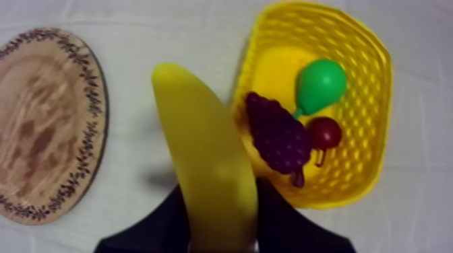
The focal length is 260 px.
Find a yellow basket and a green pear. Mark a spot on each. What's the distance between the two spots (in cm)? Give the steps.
Yellow basket: pixel (377, 87), depth ≈ 28.2 cm
Green pear: pixel (321, 84), depth ≈ 30.1 cm
Offset across the image ≈ 7.0 cm
Depth offset = 30.1 - 28.2 = 1.9 cm
Straight-line distance = √(offset across the image² + depth offset²) = √(7.0² + 1.9²) = 7.3 cm
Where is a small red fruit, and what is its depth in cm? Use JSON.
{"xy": [325, 132], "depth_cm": 30.0}
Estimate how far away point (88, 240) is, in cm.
29.9
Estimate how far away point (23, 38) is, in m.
0.307
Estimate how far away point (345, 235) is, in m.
0.337
